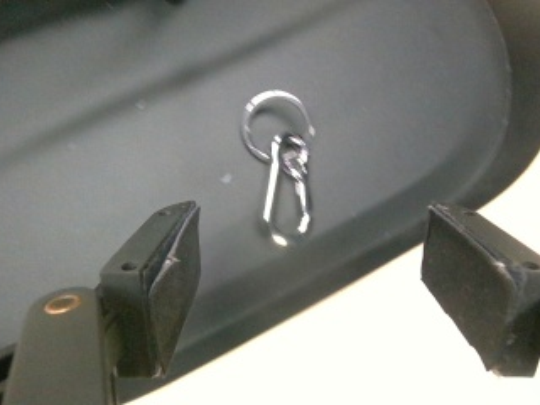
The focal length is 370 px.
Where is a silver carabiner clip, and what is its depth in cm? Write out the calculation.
Location: (291, 149)
Opposite edges: (286, 134), (286, 245)
Size in the image = 245 − 134 = 111 px
True size ≈ 5.0 cm
Depth = focal length × true size ÷ size in the image = 370 × 5.0 ÷ 111 = 16.7 cm
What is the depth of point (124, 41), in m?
0.16
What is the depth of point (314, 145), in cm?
17.0
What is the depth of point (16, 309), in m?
0.14
